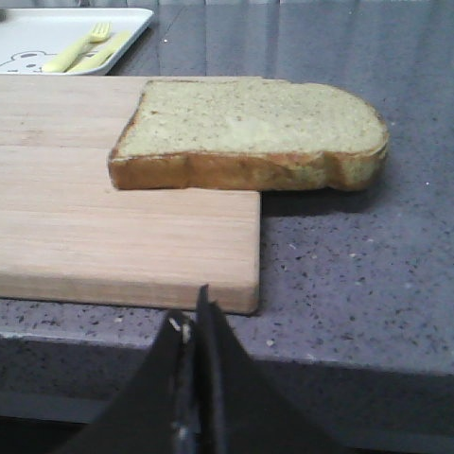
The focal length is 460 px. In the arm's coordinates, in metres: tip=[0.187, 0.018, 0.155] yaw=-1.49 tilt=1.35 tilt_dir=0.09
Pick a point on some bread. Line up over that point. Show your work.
Bread: at (250, 132)
Spot straight below the gripper: (207, 450)
Offset right in the picture ≈ 0.031 m
Offset up in the picture ≈ 0.151 m
Picture right, in the arm's axes = (cos(yaw), sin(yaw)) = (cos(-1.49), sin(-1.49)) = (0.081, -0.997)
Picture up, in the arm's axes = (-sin(yaw), cos(yaw)) = (0.997, 0.081)
Move = offset right × picture right + offset up × picture up = 0.031 × (0.081, -0.997) + 0.151 × (0.997, 0.081) = (0.153, -0.019) m
Target = tip + move = (0.187, 0.018) + (0.153, -0.019) = (0.340, -0.001) m
Length of the move = √(0.153² + (-0.019)²) = 0.154 m
Lined up before the move (within 0.02 m)? 0.154 ≥ 0.02, so no
